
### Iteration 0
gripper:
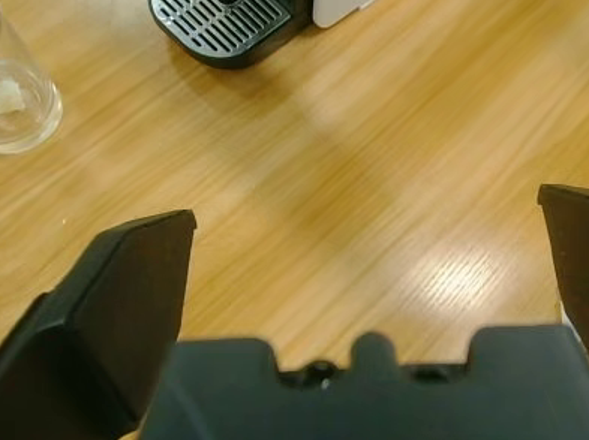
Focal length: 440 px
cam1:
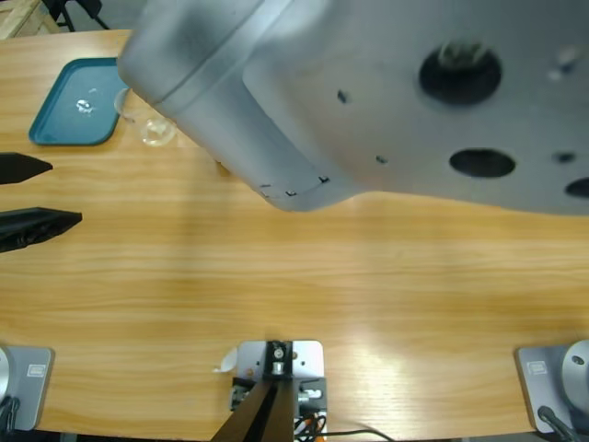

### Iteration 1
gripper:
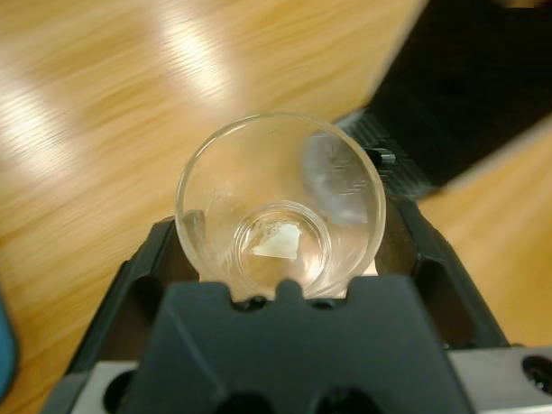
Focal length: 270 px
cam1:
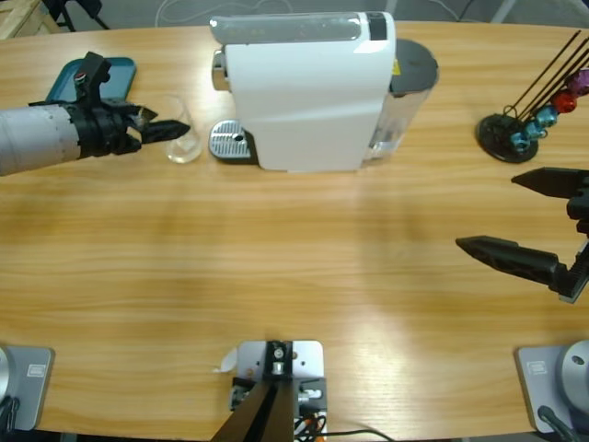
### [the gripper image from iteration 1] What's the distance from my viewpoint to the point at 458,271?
Close to 7.3 centimeters.


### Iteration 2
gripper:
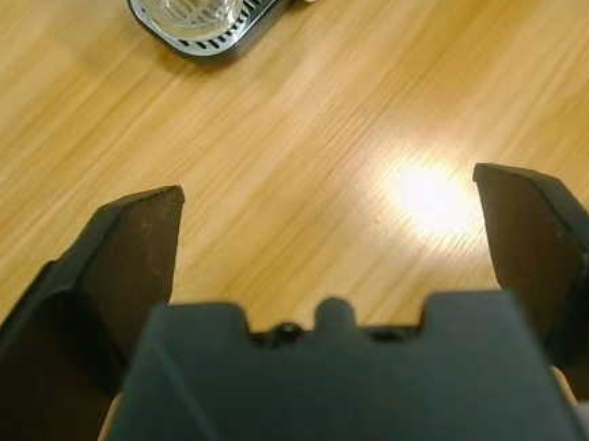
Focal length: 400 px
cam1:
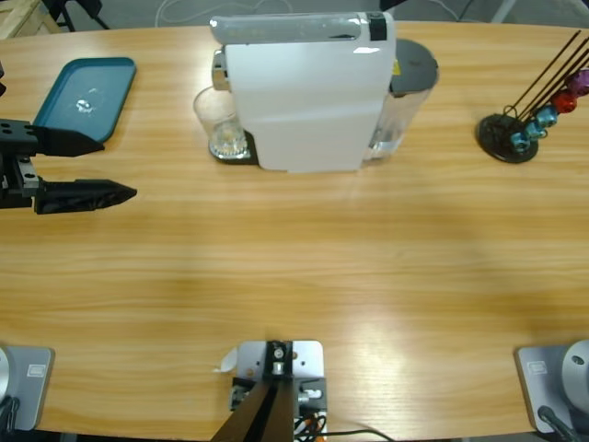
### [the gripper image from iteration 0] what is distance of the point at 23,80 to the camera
Its depth is about 28.5 centimeters.

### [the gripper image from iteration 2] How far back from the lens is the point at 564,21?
That's 31.0 centimeters.

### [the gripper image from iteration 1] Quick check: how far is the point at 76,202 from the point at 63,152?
Around 4.3 centimeters.

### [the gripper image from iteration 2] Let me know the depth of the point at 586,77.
The point at 586,77 sits about 30.5 centimeters away.

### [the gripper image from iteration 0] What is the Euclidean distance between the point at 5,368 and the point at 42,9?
36.3 centimeters or so.

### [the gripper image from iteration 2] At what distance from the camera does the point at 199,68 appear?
It's roughly 29.4 centimeters from the lens.

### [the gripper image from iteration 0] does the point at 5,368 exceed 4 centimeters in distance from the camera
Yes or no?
Yes

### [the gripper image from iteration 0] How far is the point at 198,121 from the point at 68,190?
9.7 centimeters

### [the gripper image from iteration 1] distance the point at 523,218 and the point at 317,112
Straight line: 19.5 centimeters.

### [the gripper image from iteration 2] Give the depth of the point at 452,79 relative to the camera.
About 30.1 centimeters from the camera.

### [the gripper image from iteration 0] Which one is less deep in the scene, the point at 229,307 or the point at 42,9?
The point at 229,307 is closer.

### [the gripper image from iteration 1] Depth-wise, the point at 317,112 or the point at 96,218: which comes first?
Going with the point at 96,218.

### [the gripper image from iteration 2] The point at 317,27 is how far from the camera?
Its depth is about 30.1 centimeters.

